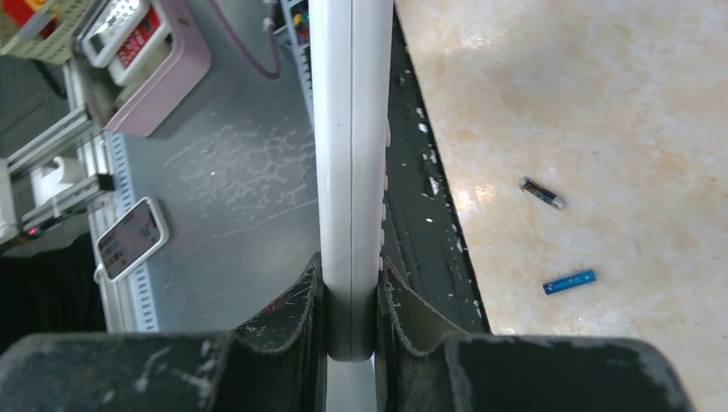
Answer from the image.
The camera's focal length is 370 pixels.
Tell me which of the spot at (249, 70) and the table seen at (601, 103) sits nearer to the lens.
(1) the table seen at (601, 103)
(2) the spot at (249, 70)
1
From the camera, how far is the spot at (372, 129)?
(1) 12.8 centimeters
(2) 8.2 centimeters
2
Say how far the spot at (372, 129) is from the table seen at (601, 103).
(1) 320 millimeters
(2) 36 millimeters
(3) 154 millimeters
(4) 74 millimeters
1
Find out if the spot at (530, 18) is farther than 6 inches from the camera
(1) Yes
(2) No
1
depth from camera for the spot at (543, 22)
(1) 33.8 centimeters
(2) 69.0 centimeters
1
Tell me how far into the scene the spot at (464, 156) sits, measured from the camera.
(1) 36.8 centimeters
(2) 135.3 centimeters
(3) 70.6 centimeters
1
